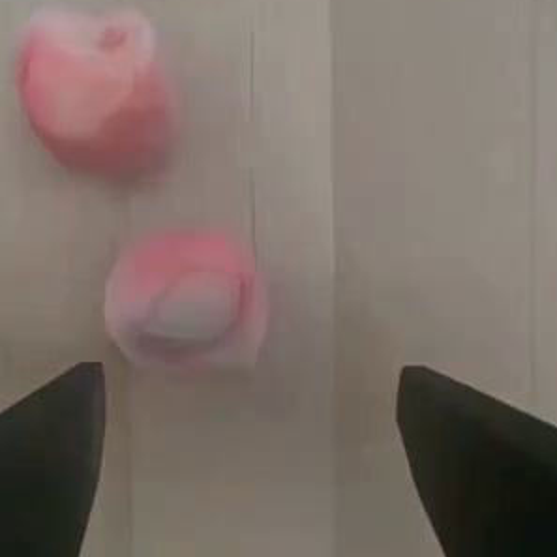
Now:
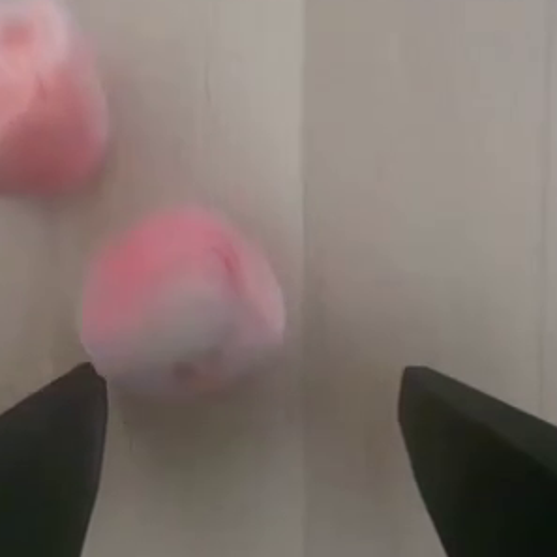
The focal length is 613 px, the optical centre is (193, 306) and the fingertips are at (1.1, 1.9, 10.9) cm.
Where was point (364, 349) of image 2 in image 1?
[379, 336]
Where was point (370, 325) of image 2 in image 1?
[384, 314]
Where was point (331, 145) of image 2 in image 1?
[353, 146]
